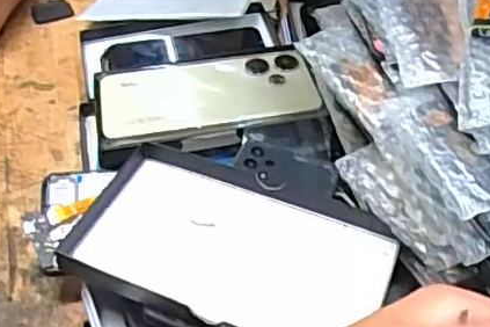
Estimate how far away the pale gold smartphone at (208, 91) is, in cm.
54.3
